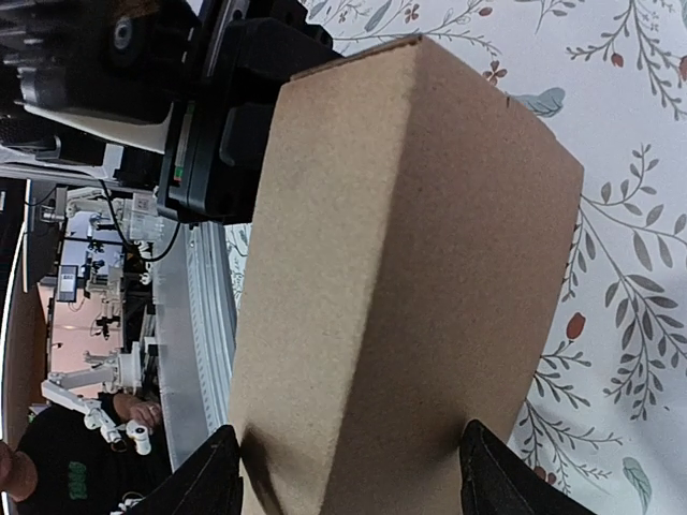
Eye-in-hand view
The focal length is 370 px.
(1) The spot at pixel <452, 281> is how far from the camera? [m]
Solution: around 0.072 m
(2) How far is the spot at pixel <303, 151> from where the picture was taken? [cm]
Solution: around 7.7 cm
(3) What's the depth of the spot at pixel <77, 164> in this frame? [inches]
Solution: around 7.2 in
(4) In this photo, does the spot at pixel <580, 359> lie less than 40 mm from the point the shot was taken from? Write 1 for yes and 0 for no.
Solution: 0
